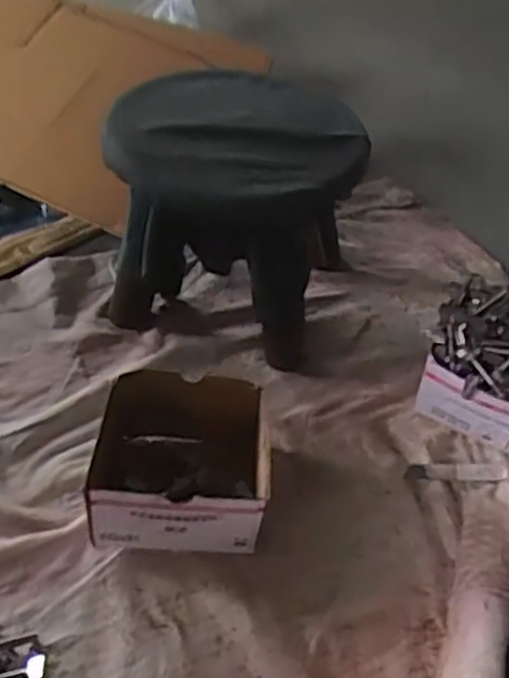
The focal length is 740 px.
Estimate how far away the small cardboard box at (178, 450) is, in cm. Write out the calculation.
Endpoints: (87, 473), (271, 473)
Physical size ≈ 16.4 cm
Apparent size = 271 - 87 = 184 px
Depth = focal length × physical size / apparent size = 740 × 16.4 / 184 = 66.0 cm
